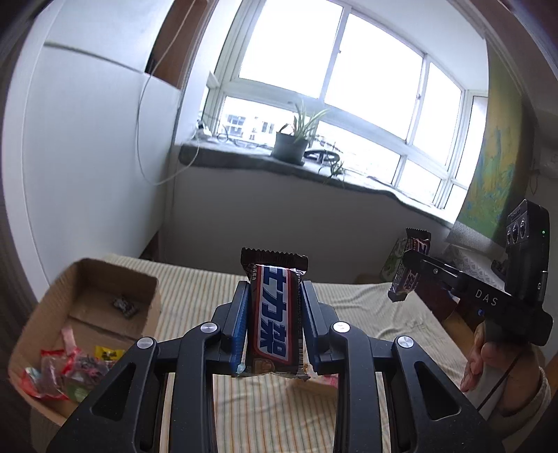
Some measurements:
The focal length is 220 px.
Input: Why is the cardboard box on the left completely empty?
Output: It isn't empty; the box on the left has several colourful packaged items inside.
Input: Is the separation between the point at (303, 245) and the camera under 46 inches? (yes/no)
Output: Yes
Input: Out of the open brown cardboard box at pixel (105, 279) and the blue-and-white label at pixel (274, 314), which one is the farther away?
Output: The open brown cardboard box
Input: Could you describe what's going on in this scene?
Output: A dark gripper in the foreground holds a small package over a table with a striped surface, while someone on the right holds up another gripper with a second package. An open box of goods sits on the left, and a large window with a potted plant on its ledge lets in bright light.
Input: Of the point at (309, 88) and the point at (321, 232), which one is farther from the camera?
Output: The point at (309, 88)
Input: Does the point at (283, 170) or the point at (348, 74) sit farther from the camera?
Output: The point at (348, 74)
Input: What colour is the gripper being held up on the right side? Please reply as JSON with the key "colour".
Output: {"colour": "black"}
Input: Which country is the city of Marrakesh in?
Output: Marrakesh is in Morocco.
